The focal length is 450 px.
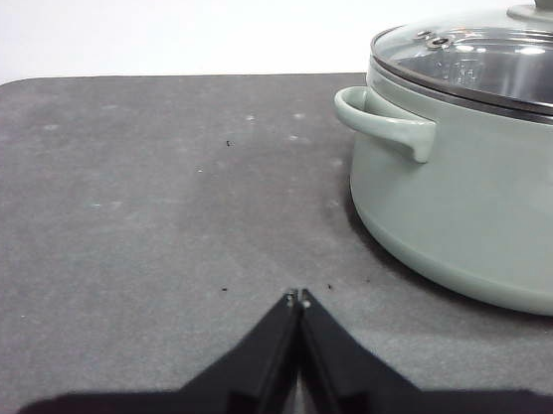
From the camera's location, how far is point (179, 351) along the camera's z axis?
0.857 feet

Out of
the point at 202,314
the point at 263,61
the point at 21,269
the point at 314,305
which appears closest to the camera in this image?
the point at 314,305

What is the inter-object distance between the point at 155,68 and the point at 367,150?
0.537m

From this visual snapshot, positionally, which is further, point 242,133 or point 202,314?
point 242,133

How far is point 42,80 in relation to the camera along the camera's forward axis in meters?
0.707

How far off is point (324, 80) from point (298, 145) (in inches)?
9.80

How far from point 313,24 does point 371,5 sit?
98 millimetres

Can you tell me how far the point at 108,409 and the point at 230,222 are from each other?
0.320 meters

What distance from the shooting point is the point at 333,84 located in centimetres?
69.2

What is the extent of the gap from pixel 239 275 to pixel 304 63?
545mm

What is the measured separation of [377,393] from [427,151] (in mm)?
213

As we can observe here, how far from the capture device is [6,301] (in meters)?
0.298

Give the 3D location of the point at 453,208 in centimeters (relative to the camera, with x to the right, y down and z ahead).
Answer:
(10.0, 0.1, 25.3)

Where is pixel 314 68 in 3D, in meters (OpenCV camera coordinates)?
(0.066, -0.239, 0.777)

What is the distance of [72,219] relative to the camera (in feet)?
1.243

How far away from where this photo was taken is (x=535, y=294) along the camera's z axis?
0.815 ft

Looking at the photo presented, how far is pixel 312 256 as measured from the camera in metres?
0.336

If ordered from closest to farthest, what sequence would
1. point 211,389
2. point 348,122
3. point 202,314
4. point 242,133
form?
1. point 211,389
2. point 348,122
3. point 202,314
4. point 242,133

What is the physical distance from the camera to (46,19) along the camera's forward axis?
0.682 m

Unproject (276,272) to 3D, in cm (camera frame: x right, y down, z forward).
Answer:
(0.0, 4.7, 32.1)

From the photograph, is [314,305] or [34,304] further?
[34,304]

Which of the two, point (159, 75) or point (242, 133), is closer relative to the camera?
point (242, 133)

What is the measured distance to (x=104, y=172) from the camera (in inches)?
17.76
